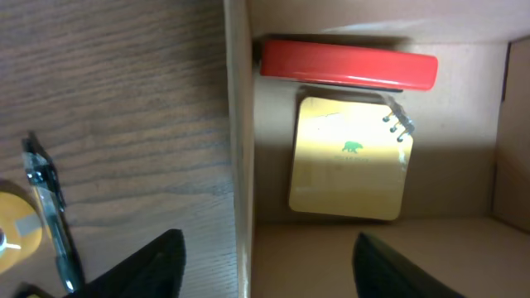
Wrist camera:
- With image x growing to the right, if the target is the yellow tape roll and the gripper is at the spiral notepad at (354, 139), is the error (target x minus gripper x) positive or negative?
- Negative.
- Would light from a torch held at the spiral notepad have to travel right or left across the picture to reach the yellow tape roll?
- Left.
